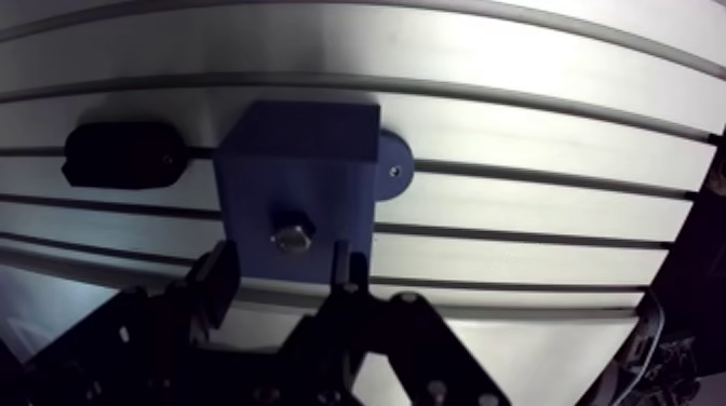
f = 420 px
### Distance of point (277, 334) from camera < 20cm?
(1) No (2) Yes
1

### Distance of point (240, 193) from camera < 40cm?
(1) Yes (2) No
1

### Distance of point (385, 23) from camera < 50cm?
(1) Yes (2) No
1

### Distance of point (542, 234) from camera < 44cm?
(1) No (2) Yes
2

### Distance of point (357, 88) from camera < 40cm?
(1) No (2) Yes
2

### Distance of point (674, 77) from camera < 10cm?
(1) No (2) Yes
1

